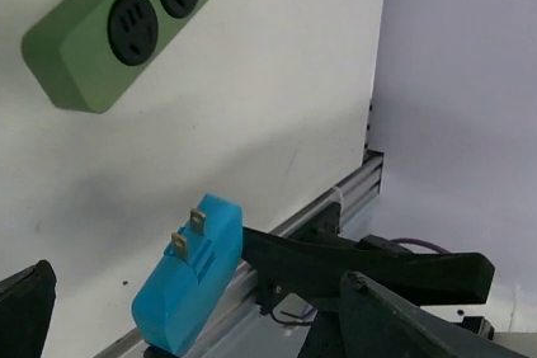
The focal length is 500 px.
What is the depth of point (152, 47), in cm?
27.3
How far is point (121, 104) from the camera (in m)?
0.307
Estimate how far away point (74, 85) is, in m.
0.240
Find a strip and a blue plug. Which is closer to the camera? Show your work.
Strip: at (128, 27), depth ≈ 25.5 cm
Blue plug: at (185, 274), depth ≈ 19.4 cm
Depths: 19.4 < 25.5
Closer to the camera: blue plug
